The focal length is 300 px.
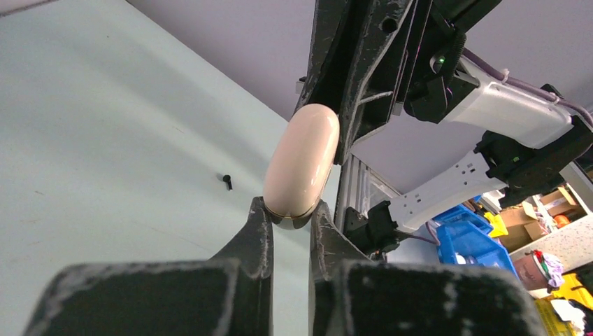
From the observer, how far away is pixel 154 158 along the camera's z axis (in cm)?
51.0

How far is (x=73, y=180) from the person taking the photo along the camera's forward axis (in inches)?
16.33

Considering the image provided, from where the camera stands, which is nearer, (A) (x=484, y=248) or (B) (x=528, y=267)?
(A) (x=484, y=248)

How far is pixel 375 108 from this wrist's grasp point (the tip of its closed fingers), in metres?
0.091

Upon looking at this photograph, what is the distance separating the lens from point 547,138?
1.258ft

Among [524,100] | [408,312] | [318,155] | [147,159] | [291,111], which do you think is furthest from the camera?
[291,111]

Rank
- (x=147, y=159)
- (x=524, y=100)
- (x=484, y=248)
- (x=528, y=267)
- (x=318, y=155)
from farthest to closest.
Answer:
1. (x=528, y=267)
2. (x=484, y=248)
3. (x=147, y=159)
4. (x=524, y=100)
5. (x=318, y=155)

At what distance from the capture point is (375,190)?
88.8cm

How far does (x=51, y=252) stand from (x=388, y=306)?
1.502 feet

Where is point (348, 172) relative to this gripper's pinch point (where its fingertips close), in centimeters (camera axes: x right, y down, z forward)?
(14.3, -0.7, 70.9)

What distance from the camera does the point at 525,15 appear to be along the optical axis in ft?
1.950

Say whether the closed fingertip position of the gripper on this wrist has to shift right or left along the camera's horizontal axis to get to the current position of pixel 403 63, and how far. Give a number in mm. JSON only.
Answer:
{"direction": "right", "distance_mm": 67}

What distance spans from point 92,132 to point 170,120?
0.452ft

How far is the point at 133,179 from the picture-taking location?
46.8 cm

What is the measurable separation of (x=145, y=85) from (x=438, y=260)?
2.946 feet

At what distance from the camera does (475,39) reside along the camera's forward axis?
638 millimetres

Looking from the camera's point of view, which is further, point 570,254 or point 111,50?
point 570,254

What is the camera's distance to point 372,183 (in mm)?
900

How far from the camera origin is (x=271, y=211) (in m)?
0.118

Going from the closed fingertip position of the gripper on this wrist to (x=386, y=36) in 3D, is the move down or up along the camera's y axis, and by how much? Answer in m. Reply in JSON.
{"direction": "up", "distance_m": 0.089}

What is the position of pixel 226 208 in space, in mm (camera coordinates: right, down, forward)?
(-131, 72, 544)

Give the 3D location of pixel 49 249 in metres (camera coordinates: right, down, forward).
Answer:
(-0.301, 0.098, 0.359)

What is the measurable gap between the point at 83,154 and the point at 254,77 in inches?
18.68

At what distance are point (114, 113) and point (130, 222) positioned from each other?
201 millimetres

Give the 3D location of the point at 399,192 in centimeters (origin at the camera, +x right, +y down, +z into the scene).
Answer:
(32.7, 7.9, 97.4)

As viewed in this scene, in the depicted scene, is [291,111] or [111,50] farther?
[291,111]

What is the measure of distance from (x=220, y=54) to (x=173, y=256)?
1.800ft
